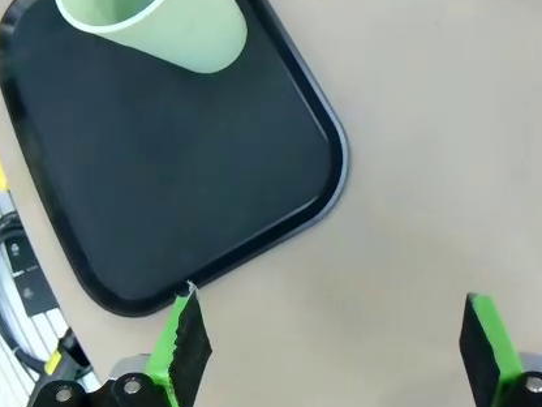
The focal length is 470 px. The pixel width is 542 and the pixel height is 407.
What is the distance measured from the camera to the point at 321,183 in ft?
1.178

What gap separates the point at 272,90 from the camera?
36.4 cm

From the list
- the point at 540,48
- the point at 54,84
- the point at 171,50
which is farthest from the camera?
the point at 54,84

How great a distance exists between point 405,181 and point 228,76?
0.164 metres

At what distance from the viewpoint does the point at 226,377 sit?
389mm

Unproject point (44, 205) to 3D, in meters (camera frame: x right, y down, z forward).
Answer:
(-0.207, 0.004, 0.400)

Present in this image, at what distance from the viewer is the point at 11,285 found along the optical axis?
602mm

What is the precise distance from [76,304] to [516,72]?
0.434m

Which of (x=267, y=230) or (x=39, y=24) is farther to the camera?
(x=39, y=24)

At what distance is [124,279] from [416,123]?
27.6 cm

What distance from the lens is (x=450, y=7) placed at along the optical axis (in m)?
0.335

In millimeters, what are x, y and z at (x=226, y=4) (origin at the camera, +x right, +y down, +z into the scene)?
(-33, -134, 302)

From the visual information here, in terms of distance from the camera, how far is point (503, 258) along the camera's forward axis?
0.337 meters

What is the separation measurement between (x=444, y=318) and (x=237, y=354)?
0.172m

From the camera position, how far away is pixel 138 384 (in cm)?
10.0

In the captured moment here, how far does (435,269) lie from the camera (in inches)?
13.70

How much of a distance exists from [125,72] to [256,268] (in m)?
0.202

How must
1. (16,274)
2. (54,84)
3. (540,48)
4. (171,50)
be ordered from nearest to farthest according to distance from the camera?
(171,50) < (540,48) < (54,84) < (16,274)

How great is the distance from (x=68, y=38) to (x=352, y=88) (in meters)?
0.270

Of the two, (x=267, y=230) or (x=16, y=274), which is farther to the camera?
(x=16, y=274)

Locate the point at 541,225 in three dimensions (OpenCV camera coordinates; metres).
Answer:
(0.211, 0.019, 0.329)

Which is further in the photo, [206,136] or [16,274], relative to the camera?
[16,274]

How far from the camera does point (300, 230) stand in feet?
1.172
